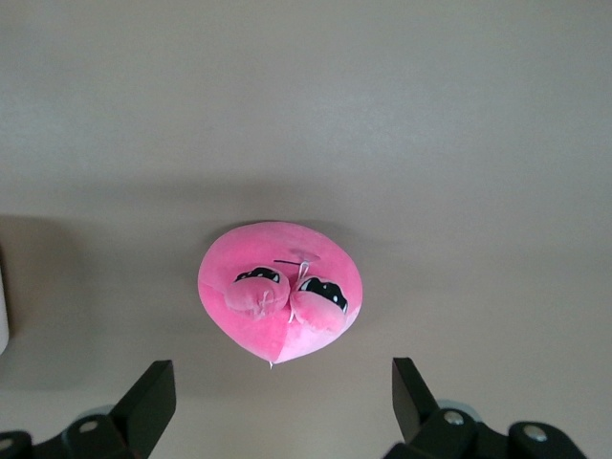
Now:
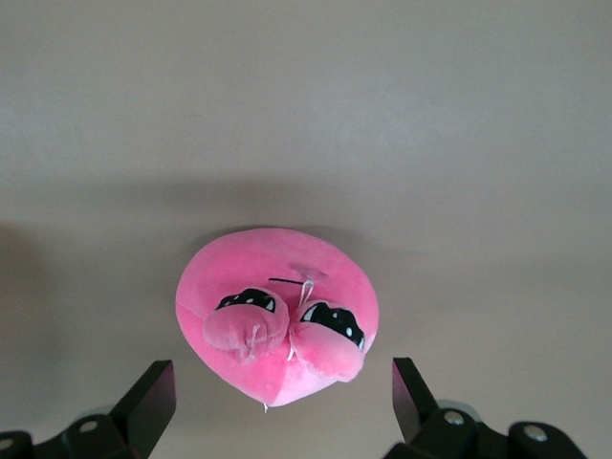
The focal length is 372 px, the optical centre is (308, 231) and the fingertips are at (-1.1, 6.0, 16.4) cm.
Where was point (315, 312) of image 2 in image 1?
[309, 284]
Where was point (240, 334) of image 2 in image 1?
[254, 297]
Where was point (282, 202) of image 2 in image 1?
[283, 200]
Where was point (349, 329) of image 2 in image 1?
[335, 296]
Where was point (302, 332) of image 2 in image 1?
[300, 298]
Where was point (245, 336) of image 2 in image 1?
[258, 299]
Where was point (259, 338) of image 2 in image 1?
[268, 300]
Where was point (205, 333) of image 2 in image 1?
[226, 299]
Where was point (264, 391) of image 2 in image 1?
[270, 349]
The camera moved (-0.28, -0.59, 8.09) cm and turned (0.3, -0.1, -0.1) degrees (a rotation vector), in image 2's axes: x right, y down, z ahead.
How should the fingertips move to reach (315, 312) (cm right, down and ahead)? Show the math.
In image 1: (309, 284)
Lens distortion: small
Corrected for the turn = (309, 284) rotated by (-0.3, 0.1, 0.1) degrees = (310, 286)
Parallax in y = 286 - 312 = -26 px
Pixels from centre = 286 - 231 = 55 px
Depth = (focal length * move down - pixels from centre * move ahead) / parallax = (372 * (-0.59) - 55 * 8.09) / (-26) = (-219.48 - 444.95) / (-26) = -664.43 / (-26) = 25.6 cm
Right of the camera = (x - centre x) * depth / focal length = (315 - 308) * 25.6 / 372 = 0.5 cm
Down from the camera = (y - centre y) * depth / focal length = (312 - 231) * 25.6 / 372 = 5.6 cm
From the fingertips = (right, down, depth) - fingertips = (0.5, 5.6, 25.6) - (-1.1, 6.0, 16.4) = (1.6, -0.4, 9.2) cm
Between the fingers? no
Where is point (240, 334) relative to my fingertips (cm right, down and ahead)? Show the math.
In image 1: (254, 297)
Lens distortion: small
Corrected for the turn = (254, 297) rotated by (-0.3, 0.1, 0.1) degrees = (254, 299)
Parallax in y = 299 - 334 = -35 px
Pixels from centre = 299 - 231 = 68 px
Depth = (focal length * move down - pixels from centre * move ahead) / parallax = (372 * (-0.59) - 68 * 8.09) / (-35) = (-219.48 - 550.12) / (-35) = -769.6 / (-35) = 22.0 cm
Right of the camera = (x - centre x) * depth / focal length = (240 - 308) * 22.0 / 372 = -4.0 cm
Down from the camera = (y - centre y) * depth / focal length = (334 - 231) * 22.0 / 372 = 6.1 cm
From the fingertips = (right, down, depth) - fingertips = (-4.0, 6.1, 22.0) - (-1.1, 6.0, 16.4) = (-2.9, 0.1, 5.6) cm
Between the fingers? no
